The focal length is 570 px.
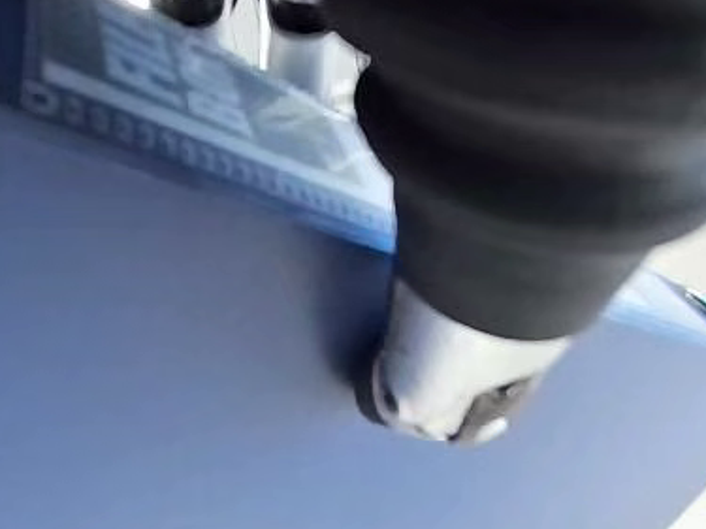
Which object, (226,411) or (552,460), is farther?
(552,460)

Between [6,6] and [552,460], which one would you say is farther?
[552,460]

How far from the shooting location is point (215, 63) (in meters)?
0.10

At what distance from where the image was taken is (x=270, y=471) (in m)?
0.11

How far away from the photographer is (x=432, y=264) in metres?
0.07

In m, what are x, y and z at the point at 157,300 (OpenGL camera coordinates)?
(-0.028, -0.005, -0.079)

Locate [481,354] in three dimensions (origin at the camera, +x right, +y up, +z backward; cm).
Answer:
(1.8, -1.2, -8.2)

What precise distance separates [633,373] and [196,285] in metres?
0.12

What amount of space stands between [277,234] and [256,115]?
0.03 meters

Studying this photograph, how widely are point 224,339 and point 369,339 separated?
0.087ft

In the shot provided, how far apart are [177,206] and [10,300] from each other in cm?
2.5

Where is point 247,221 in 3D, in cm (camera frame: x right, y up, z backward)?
(-1.5, 0.6, -7.9)

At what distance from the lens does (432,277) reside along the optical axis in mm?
76

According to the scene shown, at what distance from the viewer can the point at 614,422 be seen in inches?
6.35

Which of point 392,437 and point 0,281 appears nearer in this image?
point 0,281

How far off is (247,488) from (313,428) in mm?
17

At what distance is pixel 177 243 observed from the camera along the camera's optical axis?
0.249 ft

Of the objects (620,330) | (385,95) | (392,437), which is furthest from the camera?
(620,330)

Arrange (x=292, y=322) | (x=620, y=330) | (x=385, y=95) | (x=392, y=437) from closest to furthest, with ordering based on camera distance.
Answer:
(x=385, y=95), (x=292, y=322), (x=392, y=437), (x=620, y=330)

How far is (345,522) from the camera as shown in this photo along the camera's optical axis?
0.415 ft

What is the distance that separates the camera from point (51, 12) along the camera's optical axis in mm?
80

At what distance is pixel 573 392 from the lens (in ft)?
0.47

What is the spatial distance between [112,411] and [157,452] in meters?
0.01
